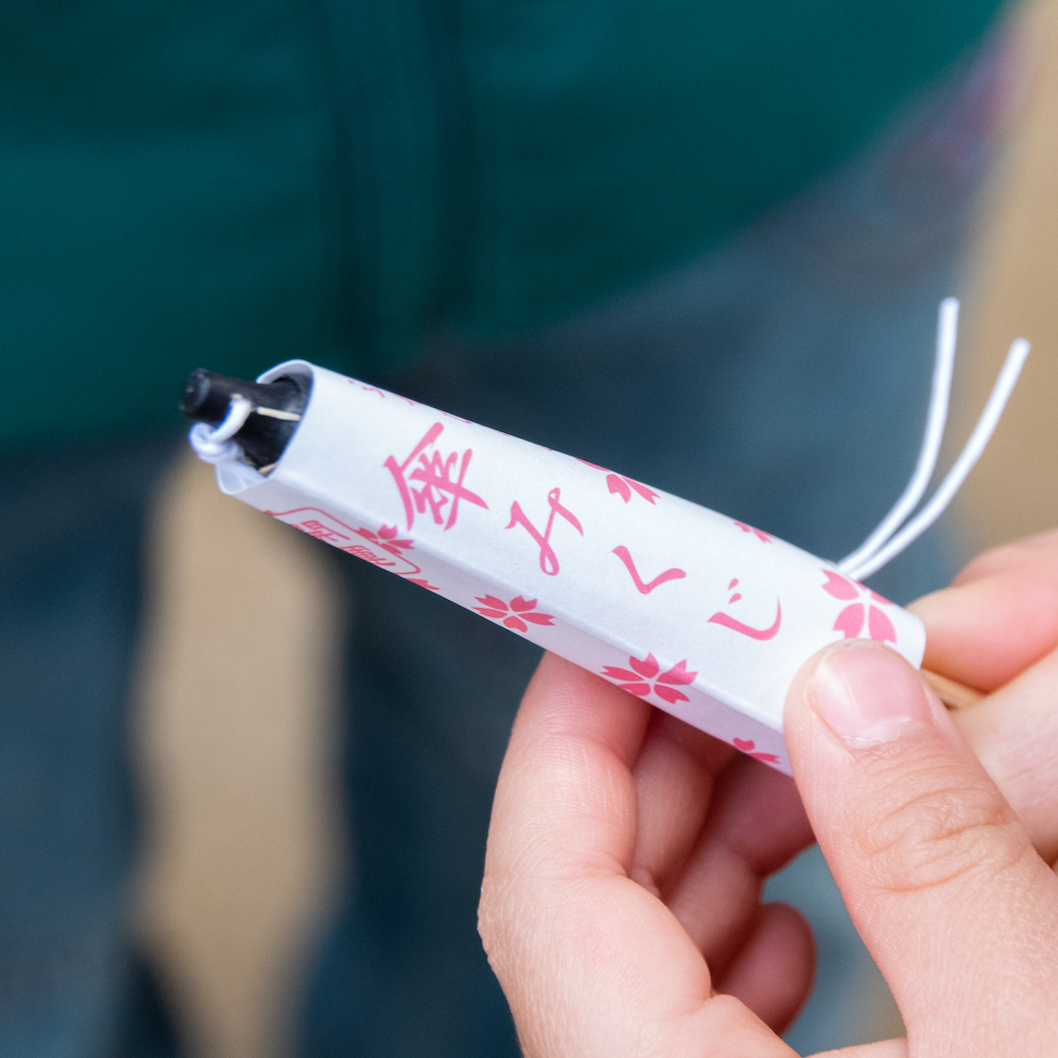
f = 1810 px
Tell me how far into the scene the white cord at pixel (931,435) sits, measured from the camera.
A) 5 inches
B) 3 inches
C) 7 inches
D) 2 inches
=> C)
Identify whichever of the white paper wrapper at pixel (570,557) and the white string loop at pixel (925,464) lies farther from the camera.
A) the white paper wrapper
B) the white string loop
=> B)
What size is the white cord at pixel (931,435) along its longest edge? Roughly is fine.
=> 1 inch
